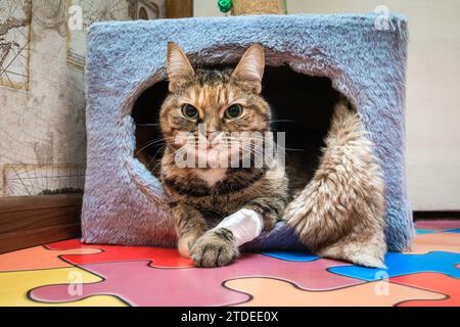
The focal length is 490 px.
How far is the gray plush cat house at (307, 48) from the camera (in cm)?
52.6
